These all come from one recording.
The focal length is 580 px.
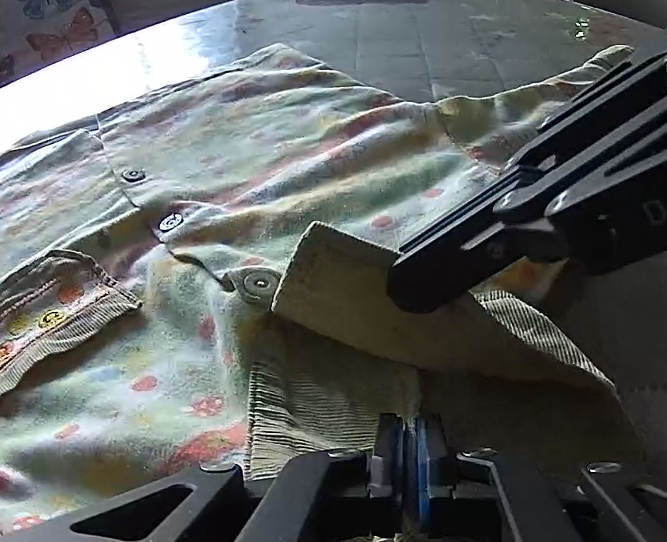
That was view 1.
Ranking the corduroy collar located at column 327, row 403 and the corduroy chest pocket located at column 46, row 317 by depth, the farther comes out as the corduroy chest pocket.
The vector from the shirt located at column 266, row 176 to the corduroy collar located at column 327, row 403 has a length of 0.164 m.
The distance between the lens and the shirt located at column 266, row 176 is 0.311 m.
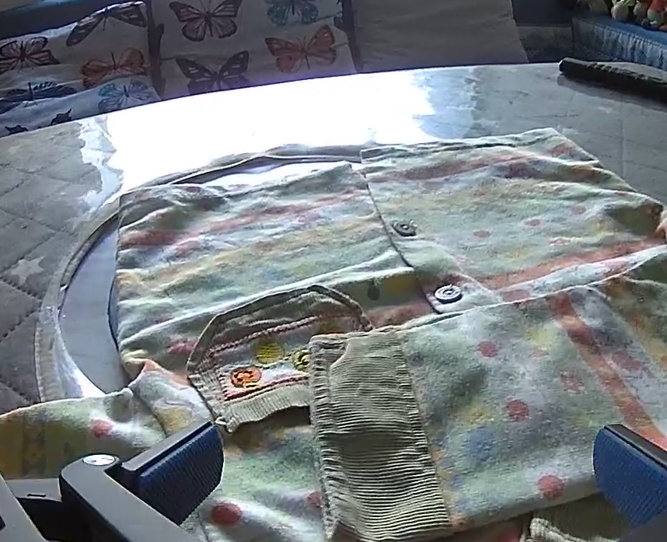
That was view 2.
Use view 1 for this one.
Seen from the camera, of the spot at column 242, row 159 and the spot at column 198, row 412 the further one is the spot at column 242, row 159.
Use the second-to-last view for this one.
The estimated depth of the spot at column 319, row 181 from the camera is 0.296 m.
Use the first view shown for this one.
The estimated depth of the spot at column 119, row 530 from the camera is 0.077 m.
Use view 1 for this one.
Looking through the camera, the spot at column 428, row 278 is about 0.164 m away.
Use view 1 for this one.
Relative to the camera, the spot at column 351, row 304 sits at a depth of 0.182 m.
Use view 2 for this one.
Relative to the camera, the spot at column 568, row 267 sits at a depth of 0.293 m.
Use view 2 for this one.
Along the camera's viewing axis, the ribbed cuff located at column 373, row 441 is 0.191 m out.
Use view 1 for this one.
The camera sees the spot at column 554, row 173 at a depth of 0.130 m.
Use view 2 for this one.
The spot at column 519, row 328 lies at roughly 0.236 m from the camera.
